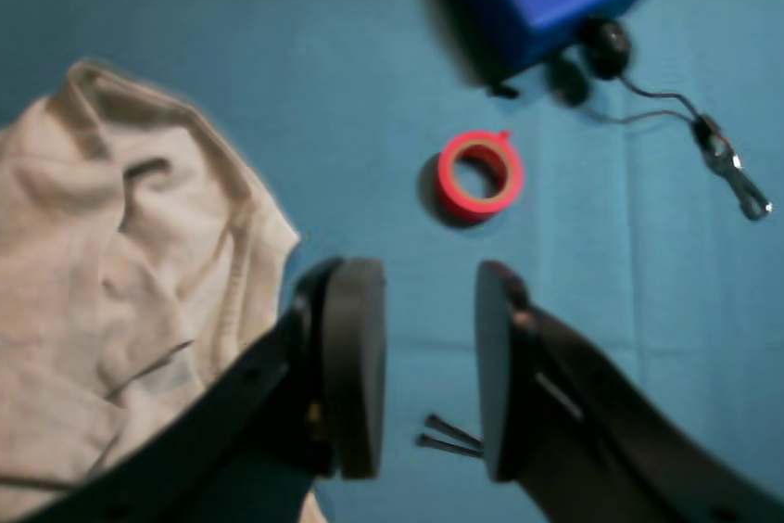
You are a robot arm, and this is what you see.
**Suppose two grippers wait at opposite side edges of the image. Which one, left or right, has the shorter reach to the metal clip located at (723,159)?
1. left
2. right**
2

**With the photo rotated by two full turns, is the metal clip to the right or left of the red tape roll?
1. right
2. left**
1

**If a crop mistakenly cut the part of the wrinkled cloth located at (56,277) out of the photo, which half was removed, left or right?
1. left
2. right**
1

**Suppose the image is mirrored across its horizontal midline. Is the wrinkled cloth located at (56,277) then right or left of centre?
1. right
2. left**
2

